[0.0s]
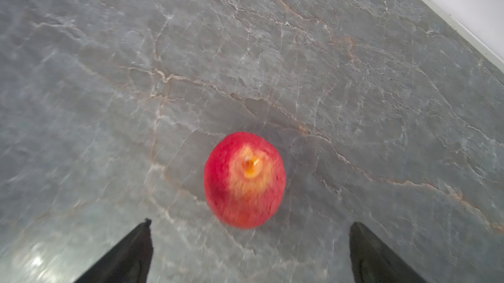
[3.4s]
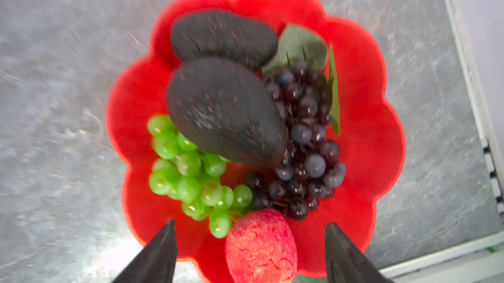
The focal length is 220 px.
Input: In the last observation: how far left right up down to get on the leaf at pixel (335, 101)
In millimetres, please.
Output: Roughly 75mm to the right and 13mm up.
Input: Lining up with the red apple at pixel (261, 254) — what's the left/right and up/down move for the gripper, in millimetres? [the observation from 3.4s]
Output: Adjust 10mm to the right and 61mm down.
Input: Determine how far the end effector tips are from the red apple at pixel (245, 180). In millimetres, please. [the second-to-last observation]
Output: About 33mm from the red apple at pixel (245, 180).
